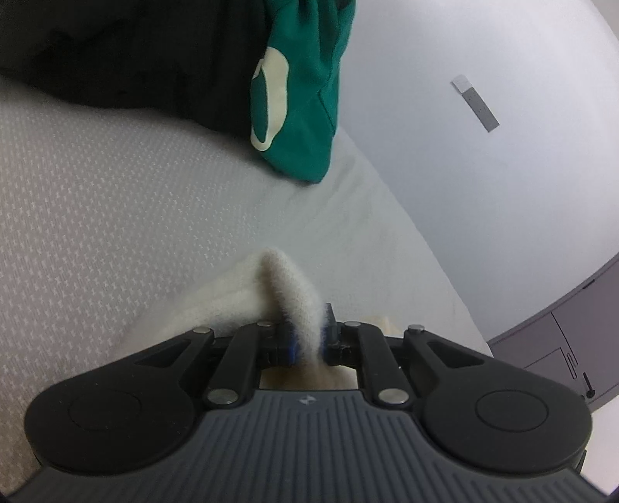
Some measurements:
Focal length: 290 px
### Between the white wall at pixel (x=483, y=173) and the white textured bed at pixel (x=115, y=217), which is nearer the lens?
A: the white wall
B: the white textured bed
B: the white textured bed

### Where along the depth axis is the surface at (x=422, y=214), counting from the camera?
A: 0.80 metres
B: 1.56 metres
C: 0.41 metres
B: 1.56 metres

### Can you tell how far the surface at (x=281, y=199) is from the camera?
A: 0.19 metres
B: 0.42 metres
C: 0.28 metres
C: 0.28 metres

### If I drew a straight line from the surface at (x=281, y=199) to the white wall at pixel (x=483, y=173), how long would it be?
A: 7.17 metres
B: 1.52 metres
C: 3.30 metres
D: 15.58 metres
B: 1.52 metres

